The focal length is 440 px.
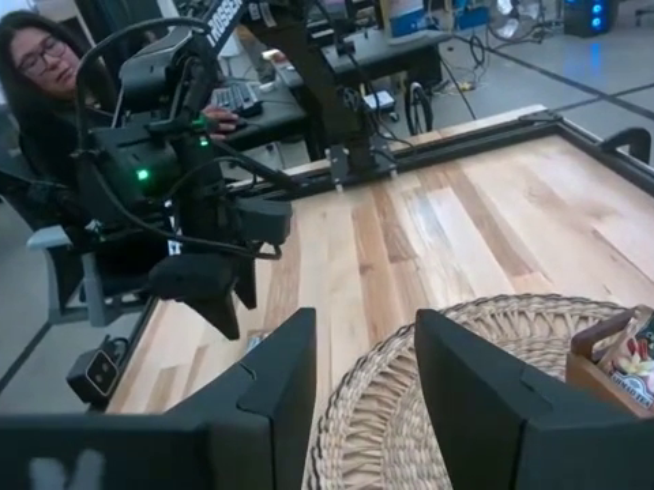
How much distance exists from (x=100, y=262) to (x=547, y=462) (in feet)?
4.870

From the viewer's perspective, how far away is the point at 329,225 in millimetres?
747

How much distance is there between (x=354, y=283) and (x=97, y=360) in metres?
0.330

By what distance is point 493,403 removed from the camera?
66 mm

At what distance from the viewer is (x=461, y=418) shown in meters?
0.078

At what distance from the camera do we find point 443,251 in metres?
0.603

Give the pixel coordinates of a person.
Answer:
(37, 68)

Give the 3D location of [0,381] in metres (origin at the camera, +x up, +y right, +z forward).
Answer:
(-0.658, -1.570, 2.083)

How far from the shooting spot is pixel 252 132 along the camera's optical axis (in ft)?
3.922

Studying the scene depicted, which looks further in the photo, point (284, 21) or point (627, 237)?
point (284, 21)

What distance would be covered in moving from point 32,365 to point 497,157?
2.337 meters

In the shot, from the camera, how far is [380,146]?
0.870 metres

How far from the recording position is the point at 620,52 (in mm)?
3823

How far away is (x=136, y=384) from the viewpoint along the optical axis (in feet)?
1.756

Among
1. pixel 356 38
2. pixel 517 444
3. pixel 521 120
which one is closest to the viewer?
pixel 517 444

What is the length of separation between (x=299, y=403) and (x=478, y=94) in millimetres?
4181

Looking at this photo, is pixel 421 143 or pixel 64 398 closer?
pixel 421 143

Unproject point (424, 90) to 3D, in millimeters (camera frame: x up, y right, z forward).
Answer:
(573, 361, 1638)
